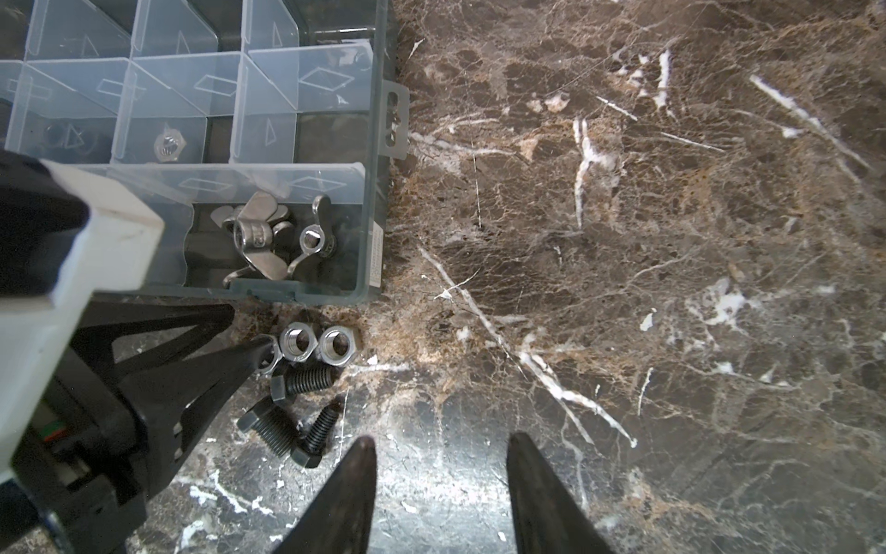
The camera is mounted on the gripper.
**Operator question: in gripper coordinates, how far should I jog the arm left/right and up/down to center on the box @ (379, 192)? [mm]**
Aligning the claw with the box @ (379, 192) in the gripper frame takes 35 millimeters left and 46 millimeters up.

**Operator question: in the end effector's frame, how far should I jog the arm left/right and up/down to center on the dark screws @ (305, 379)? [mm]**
The gripper should go 84 millimeters left and 54 millimeters down.

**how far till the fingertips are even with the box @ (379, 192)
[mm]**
Approximately 119 millimeters.

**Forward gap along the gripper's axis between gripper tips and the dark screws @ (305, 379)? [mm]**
It's 84 millimeters.

